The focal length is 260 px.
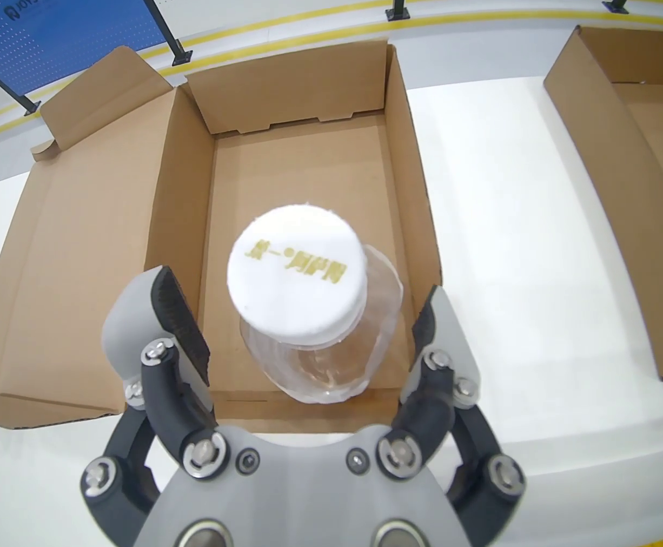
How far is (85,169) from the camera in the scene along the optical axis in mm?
256

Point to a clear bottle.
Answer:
(330, 364)

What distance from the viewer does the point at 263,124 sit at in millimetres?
288

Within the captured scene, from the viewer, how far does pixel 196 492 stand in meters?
0.05

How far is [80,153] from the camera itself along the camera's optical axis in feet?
0.89

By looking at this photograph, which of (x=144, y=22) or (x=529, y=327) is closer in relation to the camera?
(x=529, y=327)

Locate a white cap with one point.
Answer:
[297,270]

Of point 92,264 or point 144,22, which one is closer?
point 92,264

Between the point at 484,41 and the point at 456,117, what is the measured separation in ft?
6.03

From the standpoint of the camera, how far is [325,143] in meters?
0.28

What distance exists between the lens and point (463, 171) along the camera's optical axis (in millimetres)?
266

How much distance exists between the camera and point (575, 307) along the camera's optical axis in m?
0.22

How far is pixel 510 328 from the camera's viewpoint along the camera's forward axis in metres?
0.22

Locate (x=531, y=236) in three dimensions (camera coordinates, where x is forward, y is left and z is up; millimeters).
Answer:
(240, -181, 34)

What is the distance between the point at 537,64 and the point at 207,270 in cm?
204.0

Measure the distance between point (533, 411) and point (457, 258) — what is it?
5.23 inches

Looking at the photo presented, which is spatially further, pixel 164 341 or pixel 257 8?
pixel 257 8

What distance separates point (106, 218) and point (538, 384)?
0.39 meters

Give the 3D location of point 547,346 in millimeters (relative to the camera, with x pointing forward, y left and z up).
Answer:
(211, -174, -58)
